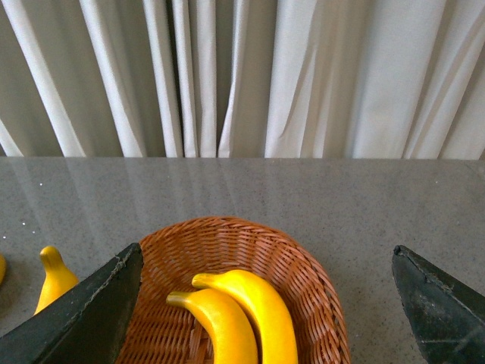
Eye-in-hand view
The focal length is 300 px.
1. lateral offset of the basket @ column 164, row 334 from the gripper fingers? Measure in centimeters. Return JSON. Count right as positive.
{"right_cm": -9.0}
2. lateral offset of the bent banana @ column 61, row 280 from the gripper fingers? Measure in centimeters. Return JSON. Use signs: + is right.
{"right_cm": -19.1}
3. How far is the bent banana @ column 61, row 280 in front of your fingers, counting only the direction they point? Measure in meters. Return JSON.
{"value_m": 0.136}
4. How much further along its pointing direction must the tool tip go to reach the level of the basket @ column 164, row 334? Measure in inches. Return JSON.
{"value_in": 4.6}
